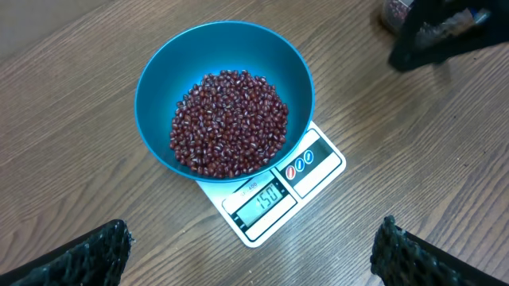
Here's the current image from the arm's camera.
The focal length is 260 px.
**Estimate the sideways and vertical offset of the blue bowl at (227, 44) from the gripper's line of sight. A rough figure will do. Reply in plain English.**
For a straight-on approach to the blue bowl at (227, 44), shift the end effector 3 cm to the left and 4 cm up.

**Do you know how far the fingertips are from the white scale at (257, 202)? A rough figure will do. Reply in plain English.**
Distance from the claw tips to the white scale at (257, 202) is estimated at 20 cm.

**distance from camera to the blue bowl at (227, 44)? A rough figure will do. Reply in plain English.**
From the lens, the blue bowl at (227, 44) is about 29 cm away.

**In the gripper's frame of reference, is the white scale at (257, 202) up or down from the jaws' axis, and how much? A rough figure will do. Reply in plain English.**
The gripper's vertical error to the white scale at (257, 202), expressed in its own frame, is 12 cm down.

